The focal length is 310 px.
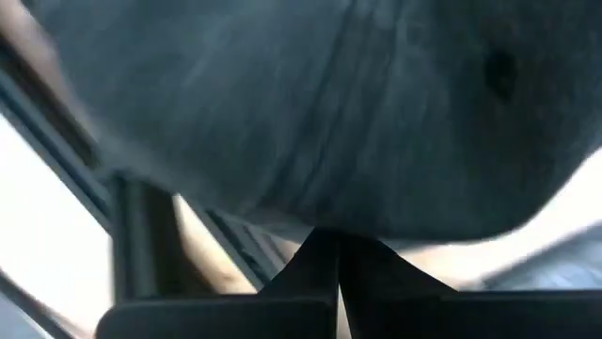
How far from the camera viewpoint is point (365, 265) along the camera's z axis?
71mm

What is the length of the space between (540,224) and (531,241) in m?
0.013

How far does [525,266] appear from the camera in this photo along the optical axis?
208 millimetres

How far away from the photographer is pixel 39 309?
237 mm

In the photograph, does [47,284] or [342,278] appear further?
[47,284]

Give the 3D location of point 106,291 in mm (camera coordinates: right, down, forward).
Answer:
(-151, 91, 231)

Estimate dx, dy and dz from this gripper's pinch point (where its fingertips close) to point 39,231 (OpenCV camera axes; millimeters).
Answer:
(-200, 23, 107)

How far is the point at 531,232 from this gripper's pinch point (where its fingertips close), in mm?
171

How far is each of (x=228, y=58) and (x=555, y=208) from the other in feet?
0.720

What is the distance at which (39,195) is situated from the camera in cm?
20.5

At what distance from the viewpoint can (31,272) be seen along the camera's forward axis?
0.748ft

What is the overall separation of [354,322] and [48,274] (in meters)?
0.256

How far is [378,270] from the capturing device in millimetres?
67

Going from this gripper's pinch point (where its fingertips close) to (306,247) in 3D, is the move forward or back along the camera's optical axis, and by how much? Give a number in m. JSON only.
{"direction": "back", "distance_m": 0.030}

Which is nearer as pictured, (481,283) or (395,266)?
(395,266)

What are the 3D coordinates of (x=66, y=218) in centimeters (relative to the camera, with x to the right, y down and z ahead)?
(-16.7, 3.3, 21.2)

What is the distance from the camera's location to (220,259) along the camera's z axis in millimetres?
215

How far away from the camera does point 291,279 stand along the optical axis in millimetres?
63

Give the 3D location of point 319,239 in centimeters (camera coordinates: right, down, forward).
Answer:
(0.4, 1.9, 8.5)

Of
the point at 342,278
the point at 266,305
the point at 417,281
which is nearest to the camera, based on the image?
the point at 266,305

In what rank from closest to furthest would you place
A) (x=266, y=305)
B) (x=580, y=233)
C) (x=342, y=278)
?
(x=266, y=305)
(x=342, y=278)
(x=580, y=233)

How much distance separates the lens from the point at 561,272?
0.681 ft

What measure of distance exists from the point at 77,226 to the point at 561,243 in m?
0.333

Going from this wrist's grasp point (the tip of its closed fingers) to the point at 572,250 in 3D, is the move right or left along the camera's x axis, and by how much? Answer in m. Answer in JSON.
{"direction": "right", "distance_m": 0.172}

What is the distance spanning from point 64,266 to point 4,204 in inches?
2.28

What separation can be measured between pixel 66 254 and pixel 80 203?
0.050 metres

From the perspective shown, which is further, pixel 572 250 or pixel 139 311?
pixel 572 250
